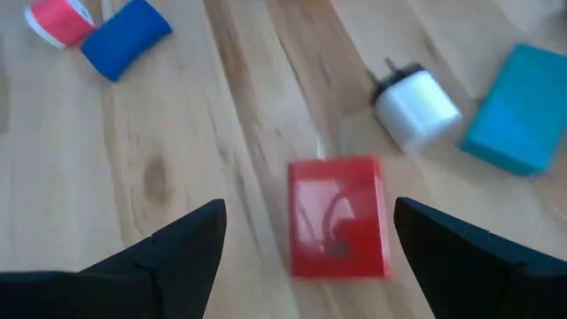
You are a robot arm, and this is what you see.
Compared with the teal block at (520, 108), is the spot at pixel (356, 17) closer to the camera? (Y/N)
N.
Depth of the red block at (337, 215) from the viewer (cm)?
13.3 cm.
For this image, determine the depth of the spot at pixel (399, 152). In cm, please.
16.3 cm.
